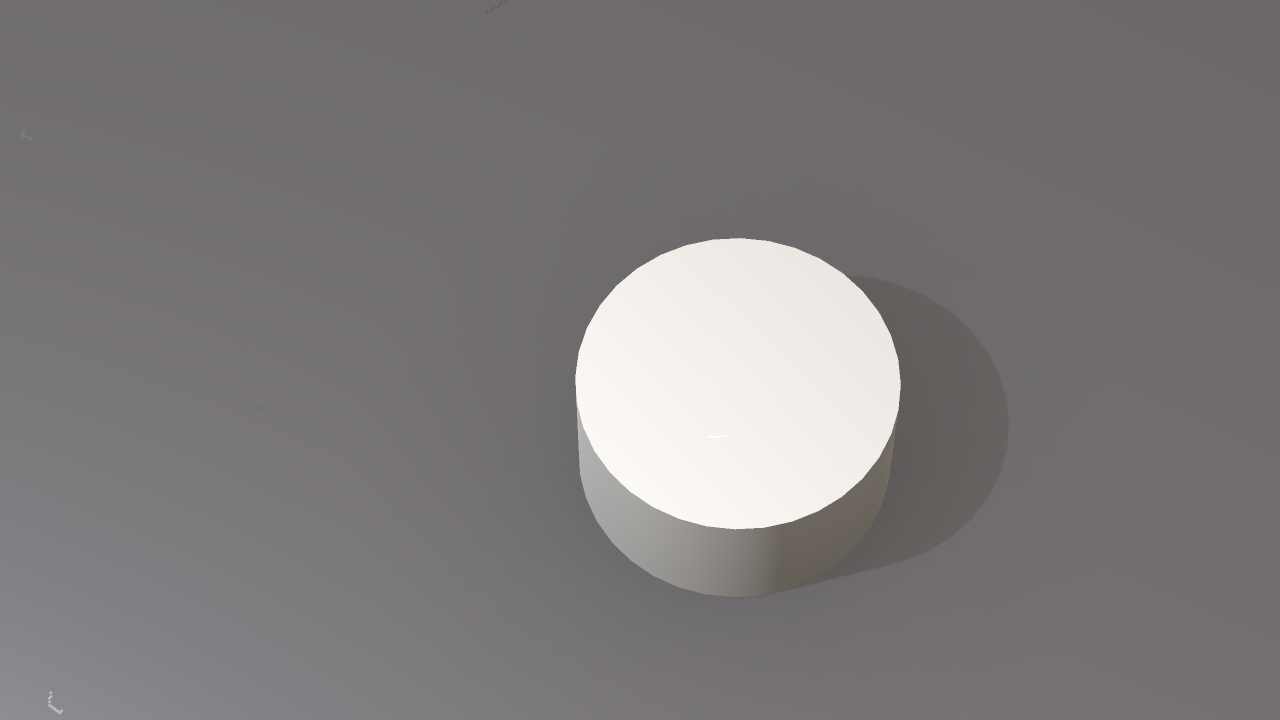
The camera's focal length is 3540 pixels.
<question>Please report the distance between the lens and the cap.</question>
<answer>Somewhere near 56.8 centimetres.</answer>
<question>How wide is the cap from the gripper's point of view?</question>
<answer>My estimate is 5.1 centimetres.</answer>
